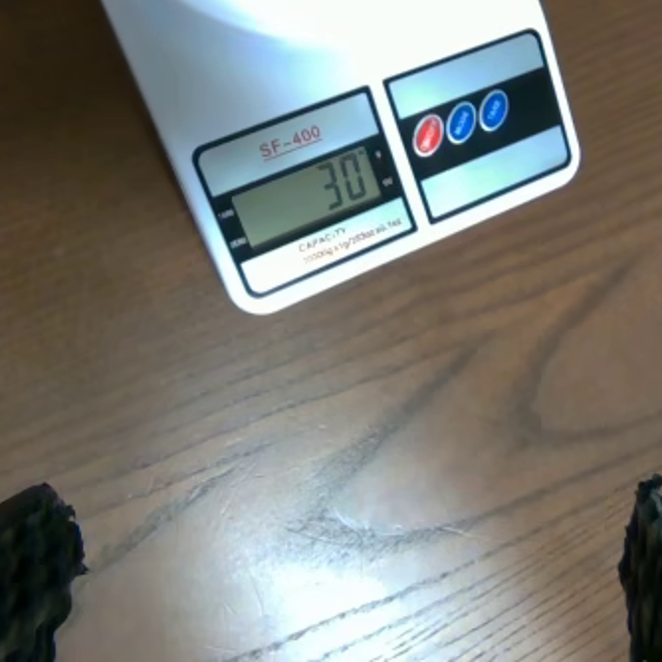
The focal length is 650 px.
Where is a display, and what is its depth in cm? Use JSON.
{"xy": [331, 187], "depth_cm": 23.0}
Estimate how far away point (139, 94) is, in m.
0.21
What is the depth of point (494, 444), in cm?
27.1
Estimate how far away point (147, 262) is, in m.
0.23
